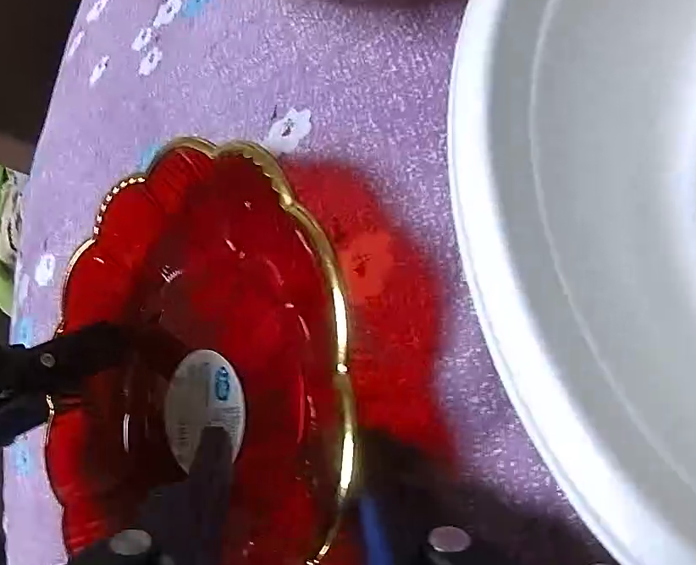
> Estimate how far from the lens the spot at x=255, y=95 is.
17.6 cm
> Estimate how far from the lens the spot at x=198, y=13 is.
21.8 cm
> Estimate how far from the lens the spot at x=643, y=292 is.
7.3 cm
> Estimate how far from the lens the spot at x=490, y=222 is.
6.6 cm
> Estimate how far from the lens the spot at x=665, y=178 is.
8.2 cm
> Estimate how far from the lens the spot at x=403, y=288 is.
12.5 cm
